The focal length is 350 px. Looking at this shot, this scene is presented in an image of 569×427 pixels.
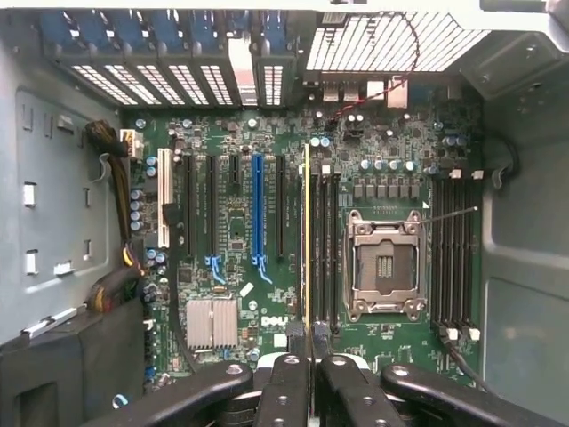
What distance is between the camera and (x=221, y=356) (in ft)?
1.053

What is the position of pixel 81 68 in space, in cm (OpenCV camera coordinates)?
(-12.9, -9.5, 22.0)

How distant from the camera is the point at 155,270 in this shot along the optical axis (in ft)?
1.041

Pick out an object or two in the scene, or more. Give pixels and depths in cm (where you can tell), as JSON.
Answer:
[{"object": "empty processor socket", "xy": [383, 267], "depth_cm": 32.0}, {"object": "ram", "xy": [307, 239]}]

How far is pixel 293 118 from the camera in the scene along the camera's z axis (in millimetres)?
318

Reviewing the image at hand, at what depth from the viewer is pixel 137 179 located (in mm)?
315

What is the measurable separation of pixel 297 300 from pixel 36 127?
9.26 inches

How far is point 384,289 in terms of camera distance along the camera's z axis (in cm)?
32.0

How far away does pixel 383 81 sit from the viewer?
0.293m

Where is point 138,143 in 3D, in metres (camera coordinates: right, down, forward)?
(-0.123, -0.063, 0.295)

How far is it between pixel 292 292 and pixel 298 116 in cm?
16.0

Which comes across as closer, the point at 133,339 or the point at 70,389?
the point at 70,389

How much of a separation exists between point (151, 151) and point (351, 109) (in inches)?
7.28

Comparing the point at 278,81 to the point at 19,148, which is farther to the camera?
the point at 278,81

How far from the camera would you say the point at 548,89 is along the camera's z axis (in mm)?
240

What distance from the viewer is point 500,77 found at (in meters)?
0.244

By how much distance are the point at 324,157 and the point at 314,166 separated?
0.022 m

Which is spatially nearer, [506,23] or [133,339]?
[506,23]
